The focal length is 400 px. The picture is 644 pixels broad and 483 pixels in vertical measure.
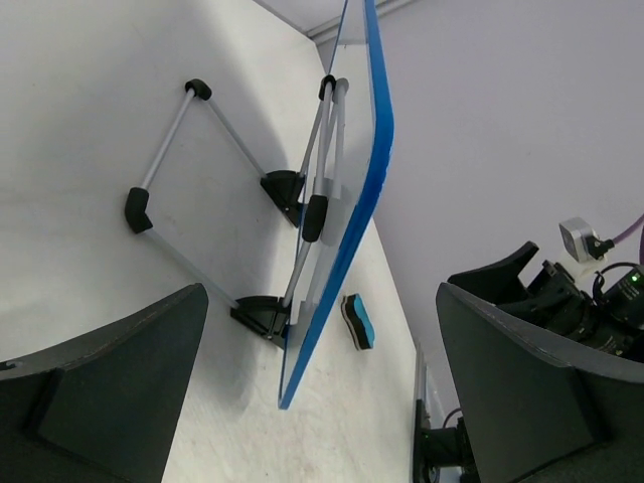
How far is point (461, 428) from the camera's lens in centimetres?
67.1

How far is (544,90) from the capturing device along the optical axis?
747mm

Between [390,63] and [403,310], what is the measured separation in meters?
0.55

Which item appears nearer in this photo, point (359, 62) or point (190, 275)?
point (359, 62)

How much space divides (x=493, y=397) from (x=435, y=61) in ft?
2.65

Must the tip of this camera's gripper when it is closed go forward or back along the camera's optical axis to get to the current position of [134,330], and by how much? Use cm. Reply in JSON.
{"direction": "back", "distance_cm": 5.3}

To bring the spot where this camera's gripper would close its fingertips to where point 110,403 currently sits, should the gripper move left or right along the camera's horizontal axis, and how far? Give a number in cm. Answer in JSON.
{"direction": "left", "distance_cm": 4.4}

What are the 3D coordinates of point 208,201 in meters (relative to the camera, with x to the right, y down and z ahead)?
(-0.086, -0.034, 0.293)

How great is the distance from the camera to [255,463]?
0.859ft

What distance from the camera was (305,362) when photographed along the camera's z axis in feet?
0.66

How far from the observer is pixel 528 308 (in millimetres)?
460

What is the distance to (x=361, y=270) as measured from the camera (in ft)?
2.11

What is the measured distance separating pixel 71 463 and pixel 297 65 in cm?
62.8

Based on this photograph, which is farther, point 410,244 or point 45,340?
point 410,244

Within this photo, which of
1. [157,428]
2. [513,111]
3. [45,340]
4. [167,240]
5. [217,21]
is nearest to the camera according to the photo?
[157,428]

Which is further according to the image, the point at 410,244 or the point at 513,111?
the point at 410,244

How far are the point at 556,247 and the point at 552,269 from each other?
0.39 metres

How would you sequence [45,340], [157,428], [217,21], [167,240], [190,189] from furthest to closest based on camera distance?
[217,21] → [190,189] → [167,240] → [45,340] → [157,428]

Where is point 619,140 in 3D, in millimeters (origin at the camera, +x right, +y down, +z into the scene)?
(562, -204, 742)

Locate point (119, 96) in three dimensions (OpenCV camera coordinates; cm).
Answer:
(-12.2, -9.0, 23.3)

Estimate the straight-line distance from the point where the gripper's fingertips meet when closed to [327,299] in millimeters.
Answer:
13

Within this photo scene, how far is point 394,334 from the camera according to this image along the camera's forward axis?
0.75 meters

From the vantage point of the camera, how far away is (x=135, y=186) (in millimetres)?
226

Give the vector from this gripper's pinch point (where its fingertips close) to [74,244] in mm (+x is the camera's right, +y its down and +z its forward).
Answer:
(-114, -19, 32)

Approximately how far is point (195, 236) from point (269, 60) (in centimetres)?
32.7

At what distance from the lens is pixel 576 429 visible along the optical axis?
0.07 metres

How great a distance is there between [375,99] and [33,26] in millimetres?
182
